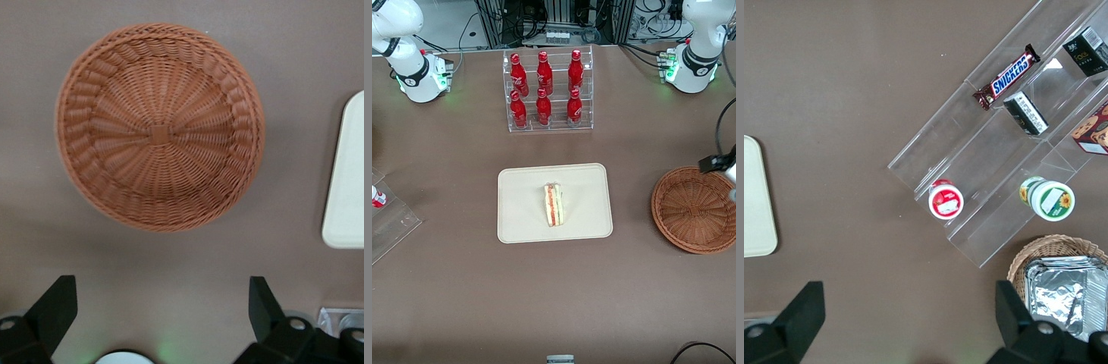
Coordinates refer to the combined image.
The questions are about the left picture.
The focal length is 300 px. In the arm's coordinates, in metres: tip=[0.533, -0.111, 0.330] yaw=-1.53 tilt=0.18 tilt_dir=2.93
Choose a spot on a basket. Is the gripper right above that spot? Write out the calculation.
Basket: at (161, 125)
Spot straight below the gripper: (187, 151)
Error right in the picture ≈ -0.040 m
Error up in the picture ≈ 0.040 m
Picture right, in the arm's axes = (cos(yaw), sin(yaw)) = (cos(-1.53), sin(-1.53)) = (0.041, -0.999)
Picture up, in the arm's axes = (-sin(yaw), cos(yaw)) = (0.999, 0.041)
Move = error right × picture right + error up × picture up = -0.040 × (0.041, -0.999) + 0.040 × (0.999, 0.041) = (0.038, 0.042) m
Target = tip + move = (0.533, -0.111) + (0.038, 0.042) = (0.571, -0.069) m
Distance to move = √(0.038² + 0.042²) = 0.057 m
Lined up (within 0.02 m)? 0.057 ≥ 0.02, so no
